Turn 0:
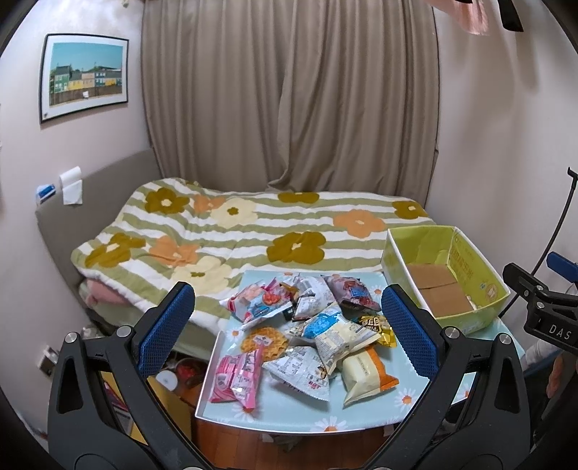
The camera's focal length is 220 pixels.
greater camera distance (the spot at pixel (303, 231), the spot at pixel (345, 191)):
The spot at pixel (345, 191)
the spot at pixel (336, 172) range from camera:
1539 millimeters
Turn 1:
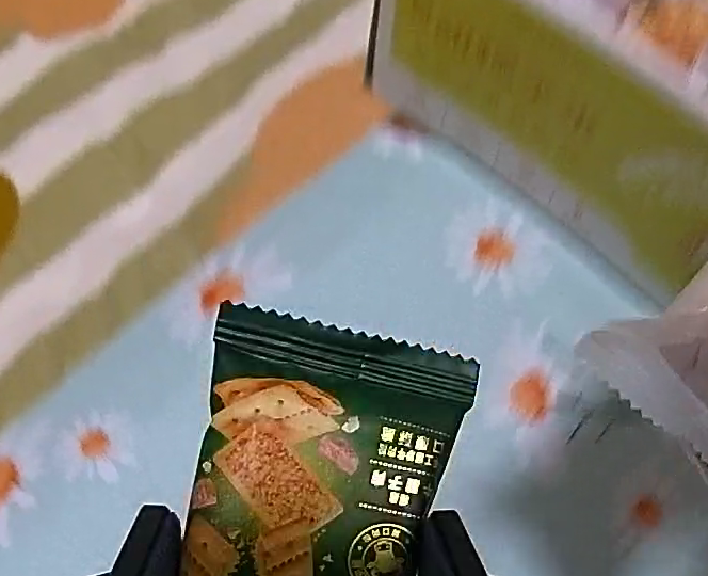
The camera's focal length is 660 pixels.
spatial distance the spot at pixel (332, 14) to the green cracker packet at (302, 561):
673 millimeters
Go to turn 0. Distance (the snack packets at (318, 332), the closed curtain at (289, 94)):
1357 millimeters
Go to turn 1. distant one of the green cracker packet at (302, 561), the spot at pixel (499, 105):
The spot at pixel (499, 105)
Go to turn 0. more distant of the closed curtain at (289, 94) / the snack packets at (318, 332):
The closed curtain
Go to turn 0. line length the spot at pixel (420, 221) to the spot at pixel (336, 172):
675 millimeters
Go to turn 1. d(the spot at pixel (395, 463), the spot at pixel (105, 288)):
434 millimeters
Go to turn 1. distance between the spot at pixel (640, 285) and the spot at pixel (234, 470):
254 millimeters
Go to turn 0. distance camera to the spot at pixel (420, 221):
1184 millimeters
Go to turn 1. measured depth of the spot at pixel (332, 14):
684 millimeters
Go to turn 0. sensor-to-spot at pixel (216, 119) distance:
1424 millimeters
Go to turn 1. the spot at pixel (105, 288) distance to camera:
501 millimeters
